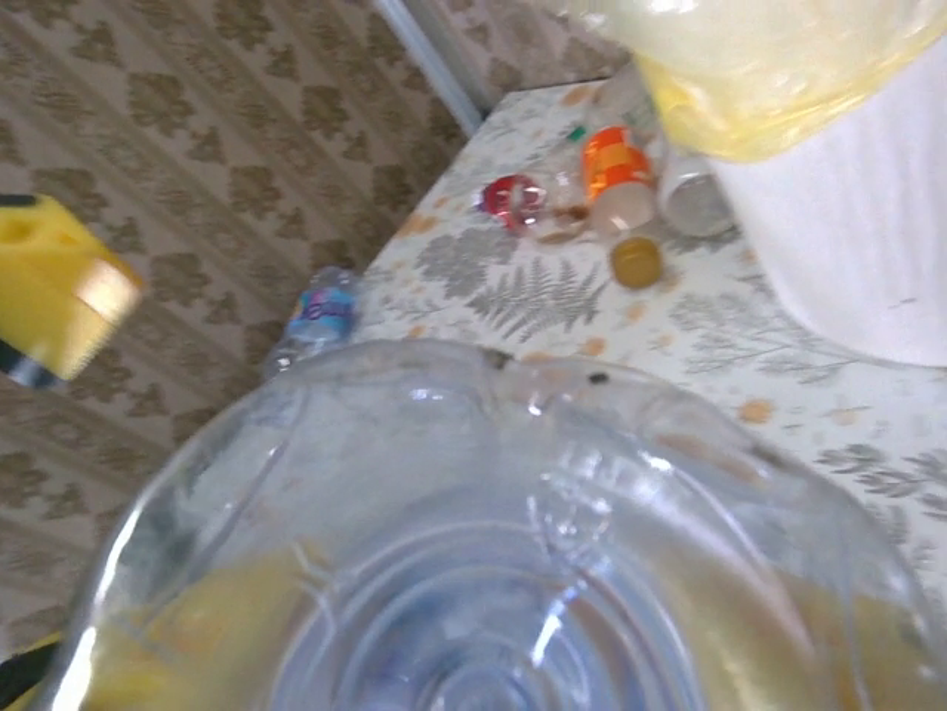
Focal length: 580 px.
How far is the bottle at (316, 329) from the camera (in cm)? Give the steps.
Real size ≈ 7.1 cm
Endpoints: (292, 316), (342, 343)
Apparent size = √((342 - 292)² + (343 - 316)²) = 57 px
Distance = focal length × real size / apparent size = 580 × 7.1 / 57 = 72.2 cm
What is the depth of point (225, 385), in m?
0.748
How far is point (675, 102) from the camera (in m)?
0.260
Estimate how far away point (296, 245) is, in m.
0.767
